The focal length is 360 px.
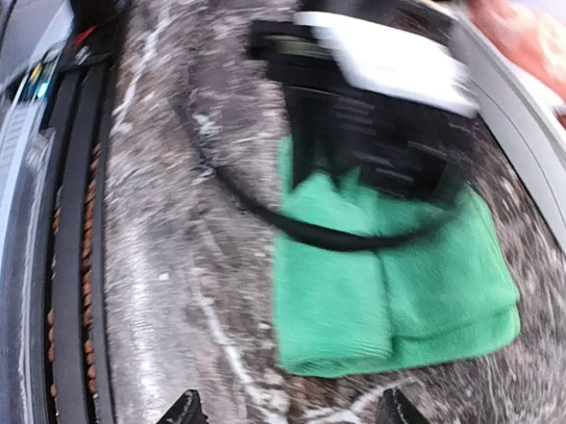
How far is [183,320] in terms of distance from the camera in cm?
20.3

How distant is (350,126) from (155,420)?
0.605ft

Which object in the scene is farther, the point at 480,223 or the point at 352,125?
the point at 480,223

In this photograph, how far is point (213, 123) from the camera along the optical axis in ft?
0.95

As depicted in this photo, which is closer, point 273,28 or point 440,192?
point 440,192

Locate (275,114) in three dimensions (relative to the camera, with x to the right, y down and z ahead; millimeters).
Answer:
(-6, -84, 298)

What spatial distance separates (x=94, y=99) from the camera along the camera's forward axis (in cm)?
30.2

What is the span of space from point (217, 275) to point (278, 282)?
5.9 centimetres

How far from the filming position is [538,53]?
0.24 meters

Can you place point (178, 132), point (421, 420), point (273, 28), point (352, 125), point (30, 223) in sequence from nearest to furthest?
point (421, 420) → point (352, 125) → point (273, 28) → point (30, 223) → point (178, 132)

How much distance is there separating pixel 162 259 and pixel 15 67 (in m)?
0.35

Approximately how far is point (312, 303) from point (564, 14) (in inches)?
13.55

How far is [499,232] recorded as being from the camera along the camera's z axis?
9.77 inches

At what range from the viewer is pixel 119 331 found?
7.70 inches

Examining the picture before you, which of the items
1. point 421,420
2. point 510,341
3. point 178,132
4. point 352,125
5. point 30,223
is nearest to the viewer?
point 421,420

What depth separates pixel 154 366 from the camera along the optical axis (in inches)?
7.36

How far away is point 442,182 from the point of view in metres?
0.10

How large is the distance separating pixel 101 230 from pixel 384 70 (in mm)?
214

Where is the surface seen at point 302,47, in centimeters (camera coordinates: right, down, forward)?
(0.8, -7.1, 14.2)

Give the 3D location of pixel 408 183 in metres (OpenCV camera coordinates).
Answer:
(0.036, -0.008, 0.098)

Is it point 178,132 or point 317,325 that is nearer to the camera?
point 317,325

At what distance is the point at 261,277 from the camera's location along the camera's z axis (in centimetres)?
22.1

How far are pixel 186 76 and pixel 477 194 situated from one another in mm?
286
